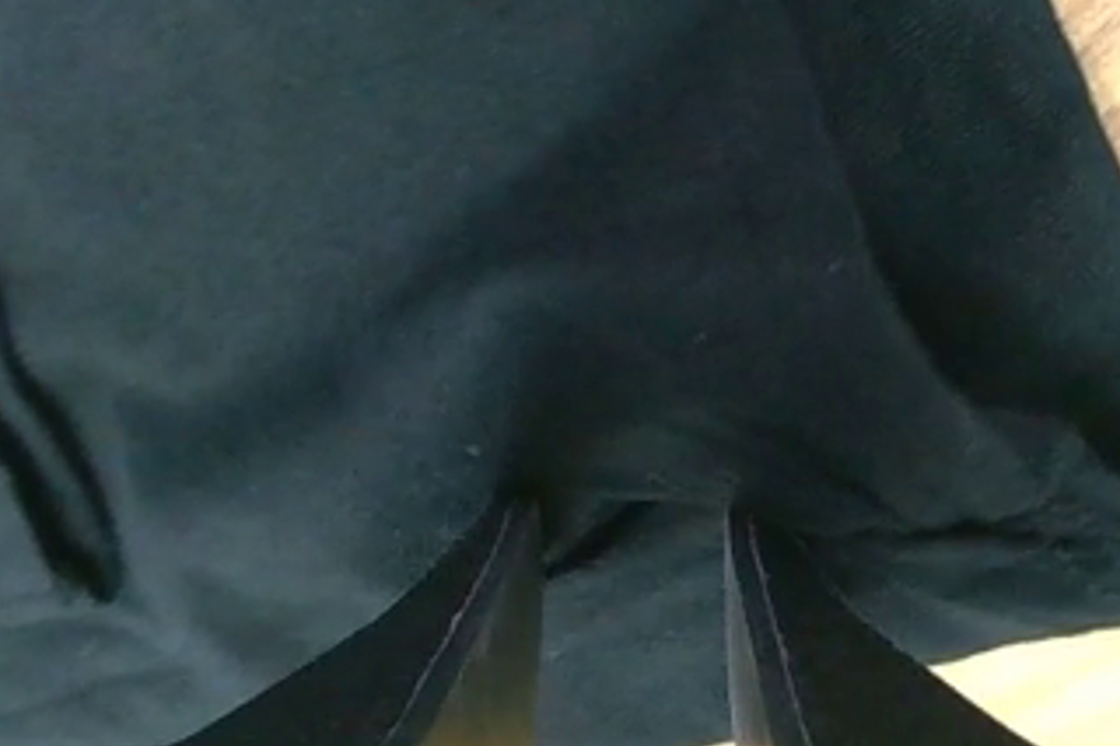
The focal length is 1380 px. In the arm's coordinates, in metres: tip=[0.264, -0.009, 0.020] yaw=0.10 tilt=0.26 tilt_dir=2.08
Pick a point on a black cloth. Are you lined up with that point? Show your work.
Black cloth: at (267, 36)
Going straight down, the gripper lands at: (633, 510)
Gap right in the image ≈ -0.031 m
Gap up in the image ≈ 0.054 m
Image right, in the arm's axes = (cos(yaw), sin(yaw)) = (cos(0.10), sin(0.10)) = (0.995, 0.100)
Image up, in the arm's axes = (-sin(yaw), cos(yaw)) = (-0.100, 0.995)
Move = gap right × image right + gap up × image up = -0.031 × (0.995, 0.100) + 0.054 × (-0.100, 0.995) = (-0.036, 0.051) m
New position = tip + move = (0.264, -0.009) + (-0.036, 0.051) = (0.228, 0.042) m
Length of the move = √((-0.036)² + 0.051²) = 0.062 m
Lined up (within 0.02 m)? 0.062 ≥ 0.02, so no
